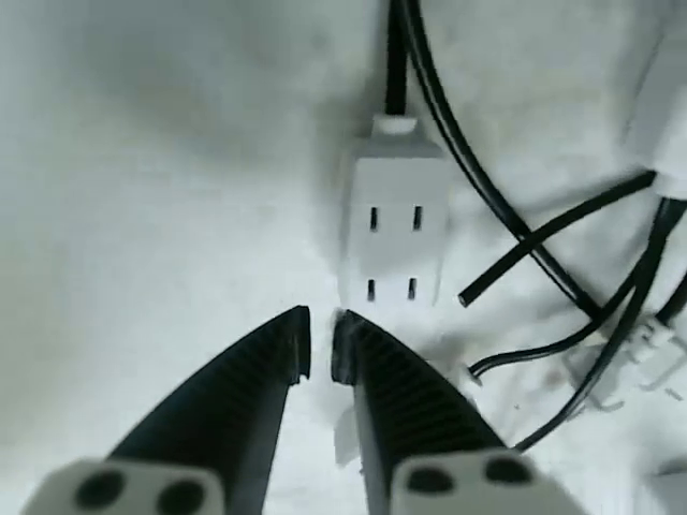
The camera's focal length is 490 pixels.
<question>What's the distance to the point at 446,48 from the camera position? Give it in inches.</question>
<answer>about 5.6in</answer>
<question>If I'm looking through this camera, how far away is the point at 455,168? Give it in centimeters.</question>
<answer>about 15.9cm</answer>
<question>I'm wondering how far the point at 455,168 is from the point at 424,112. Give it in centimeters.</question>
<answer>about 2.2cm</answer>
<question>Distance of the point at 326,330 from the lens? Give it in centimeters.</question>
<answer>about 17.7cm</answer>
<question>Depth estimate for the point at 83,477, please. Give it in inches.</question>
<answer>about 2.8in</answer>
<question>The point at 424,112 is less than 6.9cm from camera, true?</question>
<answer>no</answer>
